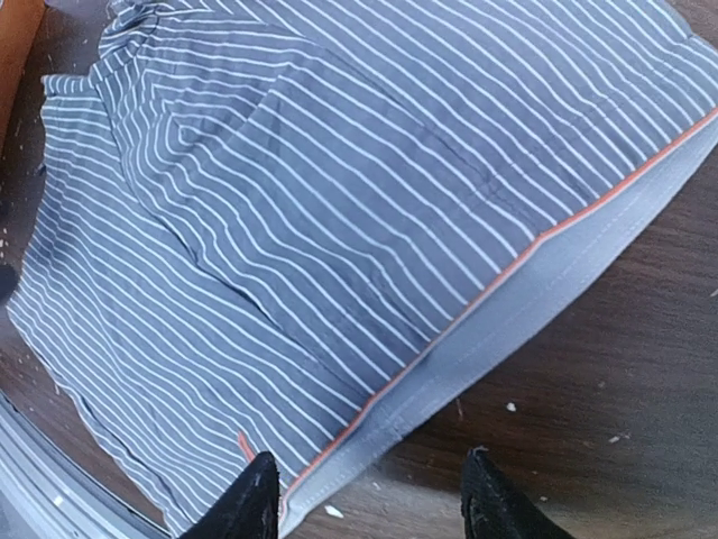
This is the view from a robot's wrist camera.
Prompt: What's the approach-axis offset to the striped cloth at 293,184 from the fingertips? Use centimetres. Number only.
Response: 7.0

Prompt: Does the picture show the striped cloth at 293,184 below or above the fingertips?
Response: above

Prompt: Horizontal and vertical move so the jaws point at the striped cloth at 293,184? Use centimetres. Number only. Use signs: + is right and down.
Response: (-2.7, -6.1)

